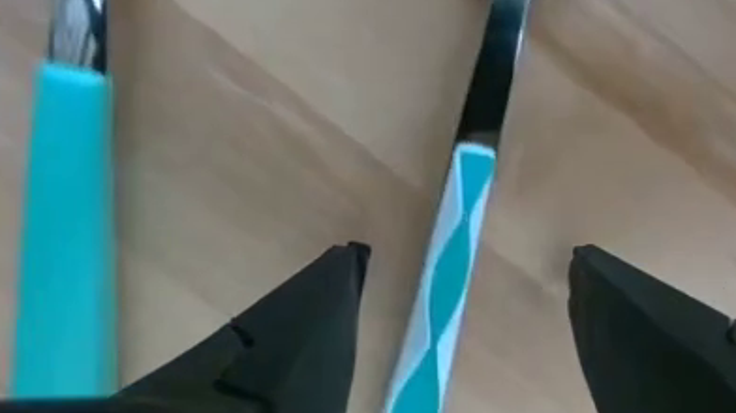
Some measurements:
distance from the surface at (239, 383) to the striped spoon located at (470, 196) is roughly 0.052 m
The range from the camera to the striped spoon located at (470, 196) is 0.101 m.
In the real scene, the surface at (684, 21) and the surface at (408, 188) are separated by 0.053 m, point to point.
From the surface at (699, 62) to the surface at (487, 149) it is 0.037 m.
